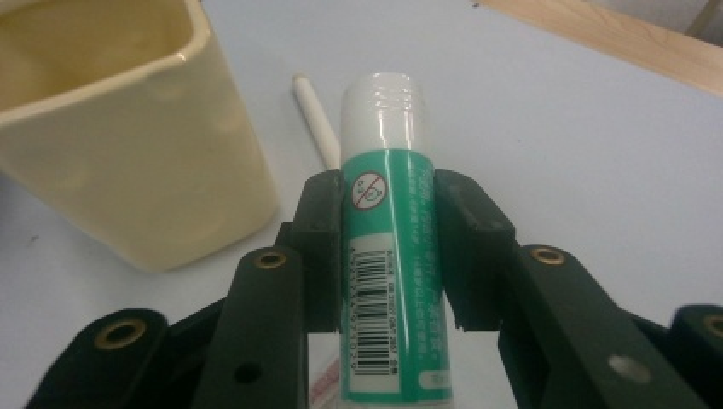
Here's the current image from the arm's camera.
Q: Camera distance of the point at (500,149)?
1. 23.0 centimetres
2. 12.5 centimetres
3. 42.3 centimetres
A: 1
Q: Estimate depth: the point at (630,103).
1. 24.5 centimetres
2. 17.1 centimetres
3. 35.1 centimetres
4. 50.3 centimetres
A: 1
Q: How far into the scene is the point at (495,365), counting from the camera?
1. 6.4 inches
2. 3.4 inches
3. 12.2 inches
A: 1
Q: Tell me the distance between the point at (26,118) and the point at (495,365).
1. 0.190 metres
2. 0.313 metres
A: 1
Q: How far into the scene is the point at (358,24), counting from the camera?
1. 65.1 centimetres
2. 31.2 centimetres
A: 2
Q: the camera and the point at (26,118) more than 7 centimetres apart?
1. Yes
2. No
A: 1
